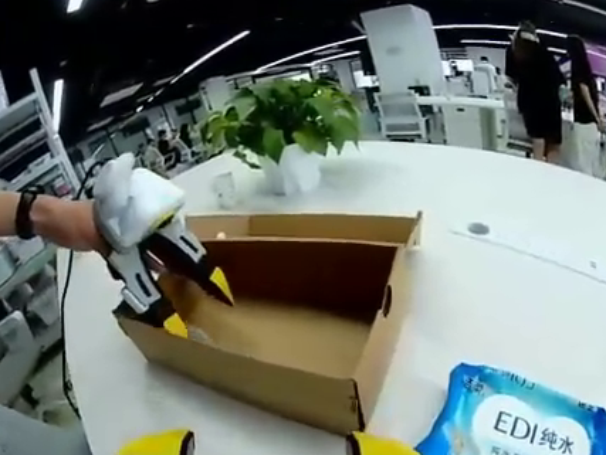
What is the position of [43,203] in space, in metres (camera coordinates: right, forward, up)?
(-0.270, 0.232, 0.045)

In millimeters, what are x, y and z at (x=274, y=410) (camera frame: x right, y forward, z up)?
(-22, 226, -158)

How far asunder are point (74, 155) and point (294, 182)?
5814mm

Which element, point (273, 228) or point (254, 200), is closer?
point (273, 228)

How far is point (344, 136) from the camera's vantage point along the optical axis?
702 millimetres

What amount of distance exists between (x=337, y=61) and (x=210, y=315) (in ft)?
19.466

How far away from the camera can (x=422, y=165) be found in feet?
2.602

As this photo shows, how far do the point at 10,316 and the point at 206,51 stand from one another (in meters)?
5.391

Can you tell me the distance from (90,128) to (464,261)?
6.308m

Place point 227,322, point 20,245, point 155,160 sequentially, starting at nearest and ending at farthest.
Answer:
point 227,322
point 20,245
point 155,160

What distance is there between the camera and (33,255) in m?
1.612

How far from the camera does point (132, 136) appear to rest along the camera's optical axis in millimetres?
5139

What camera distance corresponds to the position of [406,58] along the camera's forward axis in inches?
176.70

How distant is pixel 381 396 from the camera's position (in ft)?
0.739

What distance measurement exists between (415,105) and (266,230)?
296.3 centimetres

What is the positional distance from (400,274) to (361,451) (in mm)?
200

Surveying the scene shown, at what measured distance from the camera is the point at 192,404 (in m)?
0.250

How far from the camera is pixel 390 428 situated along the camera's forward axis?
19.5 cm

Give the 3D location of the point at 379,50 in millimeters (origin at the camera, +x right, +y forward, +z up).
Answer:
(1431, 4649, 3282)

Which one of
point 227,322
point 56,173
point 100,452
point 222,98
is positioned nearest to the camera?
point 100,452

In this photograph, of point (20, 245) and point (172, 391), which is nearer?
point (172, 391)

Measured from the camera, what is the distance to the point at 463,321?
0.281 metres
